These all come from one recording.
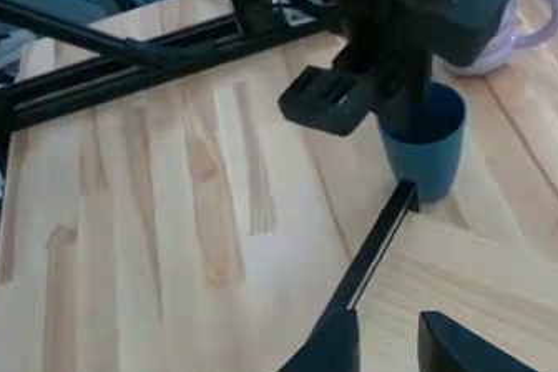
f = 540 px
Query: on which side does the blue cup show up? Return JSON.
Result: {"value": "right"}
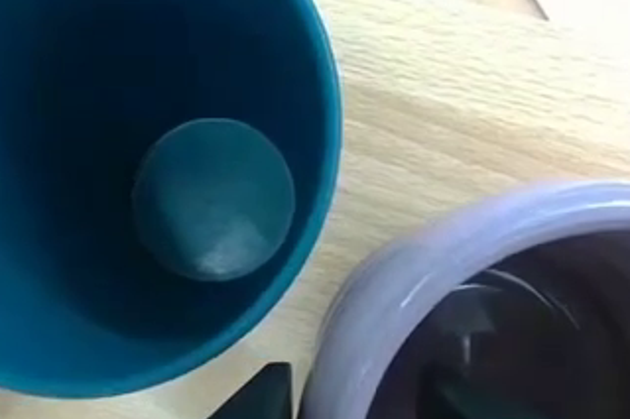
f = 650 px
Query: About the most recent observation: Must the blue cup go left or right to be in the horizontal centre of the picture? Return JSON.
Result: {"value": "right"}
